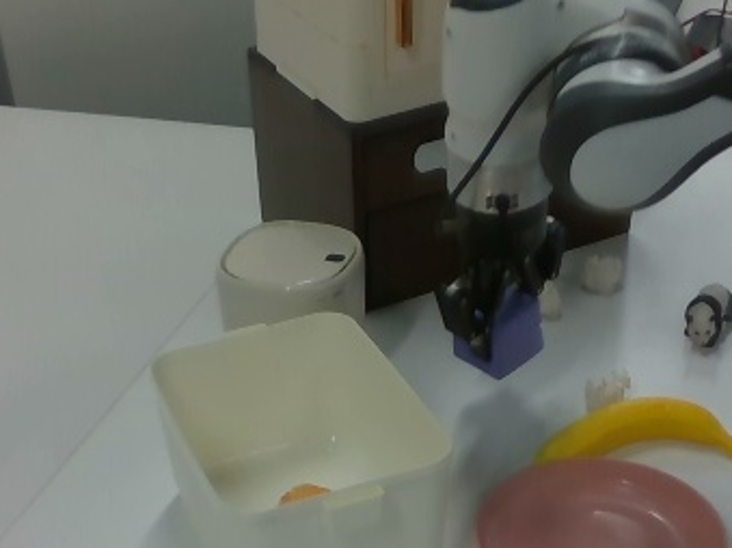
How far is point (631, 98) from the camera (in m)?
0.867
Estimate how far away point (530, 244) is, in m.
1.075
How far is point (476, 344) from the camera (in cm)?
115.8
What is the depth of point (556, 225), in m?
1.141
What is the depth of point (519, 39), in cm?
92.8
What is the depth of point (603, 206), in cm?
91.4
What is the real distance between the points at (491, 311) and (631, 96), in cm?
29.0
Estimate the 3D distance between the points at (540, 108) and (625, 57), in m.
0.090
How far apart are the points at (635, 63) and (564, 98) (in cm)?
5.2
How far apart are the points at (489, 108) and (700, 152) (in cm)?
16.3
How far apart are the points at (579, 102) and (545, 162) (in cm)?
5.1
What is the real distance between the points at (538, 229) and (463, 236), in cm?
6.2
